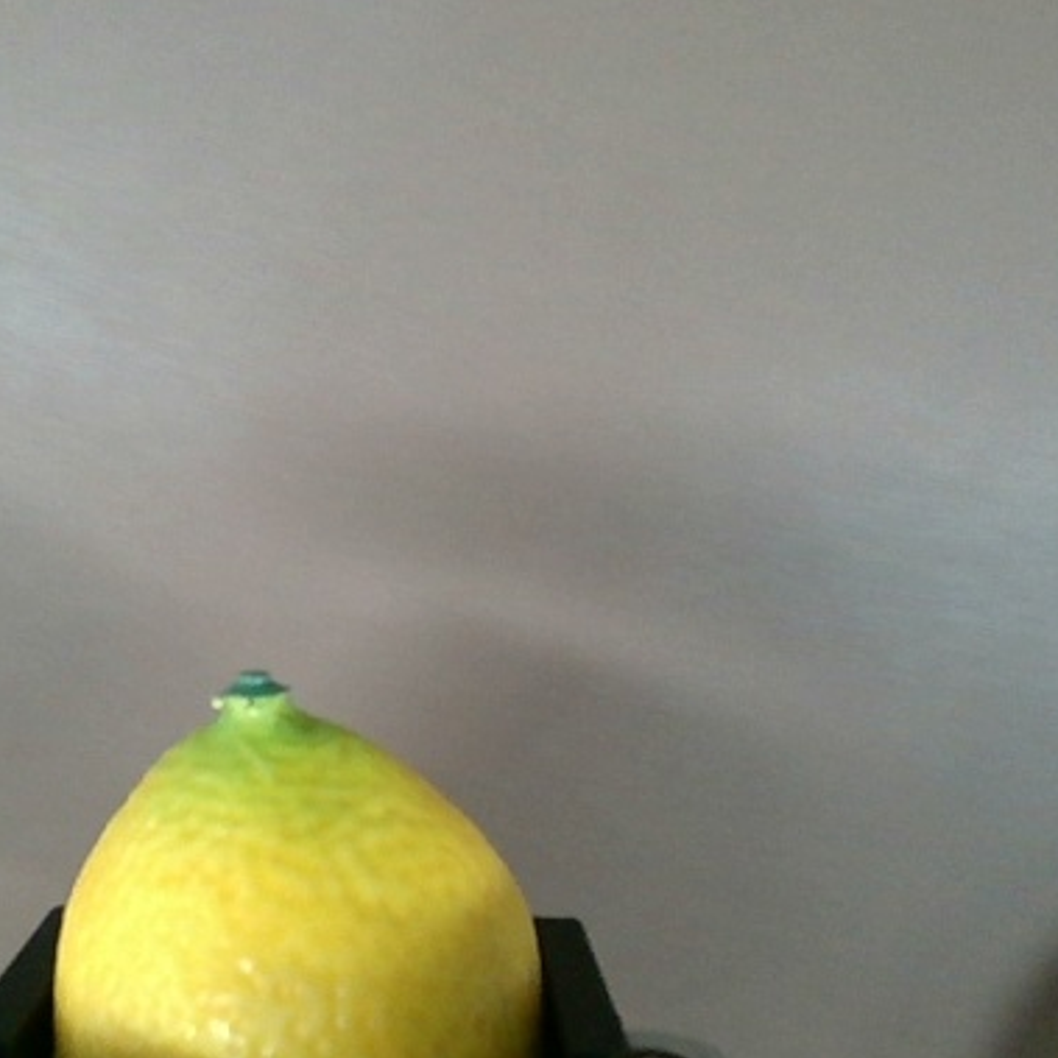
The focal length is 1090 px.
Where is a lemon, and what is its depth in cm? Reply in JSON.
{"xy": [297, 1006], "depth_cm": 10.9}
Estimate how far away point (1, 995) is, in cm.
13.5
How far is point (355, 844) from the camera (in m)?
0.12
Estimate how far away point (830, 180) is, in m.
0.25
